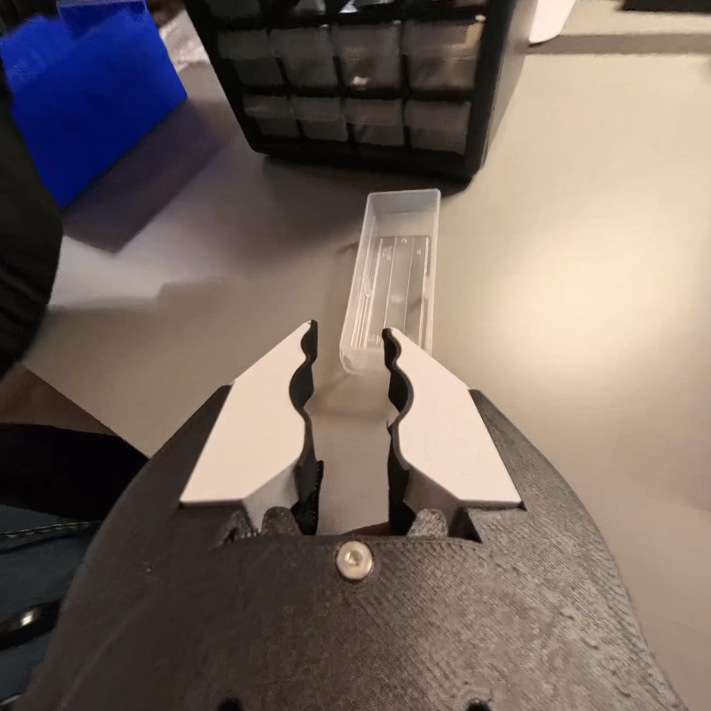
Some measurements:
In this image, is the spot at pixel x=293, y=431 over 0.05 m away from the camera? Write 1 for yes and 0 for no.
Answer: 1
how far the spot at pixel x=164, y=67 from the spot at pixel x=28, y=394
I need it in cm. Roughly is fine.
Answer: 165 cm
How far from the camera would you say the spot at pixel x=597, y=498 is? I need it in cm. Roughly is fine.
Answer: 16 cm
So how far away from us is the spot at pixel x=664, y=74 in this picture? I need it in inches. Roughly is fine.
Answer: 12 in
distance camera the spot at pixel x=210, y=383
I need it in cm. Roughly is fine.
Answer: 24 cm
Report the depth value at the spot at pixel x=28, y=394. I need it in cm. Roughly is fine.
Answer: 136 cm
